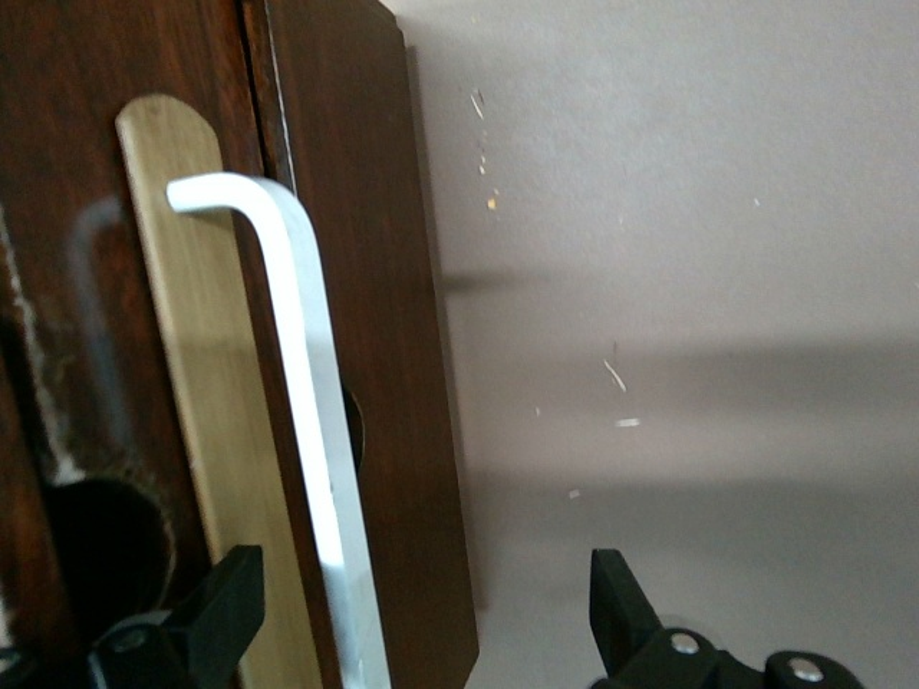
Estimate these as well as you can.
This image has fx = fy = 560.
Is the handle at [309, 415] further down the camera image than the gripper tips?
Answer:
no
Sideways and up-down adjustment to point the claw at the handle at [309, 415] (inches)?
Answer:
left 1.1 / up 1.9
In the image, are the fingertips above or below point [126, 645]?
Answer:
above
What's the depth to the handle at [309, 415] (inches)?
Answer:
5.3
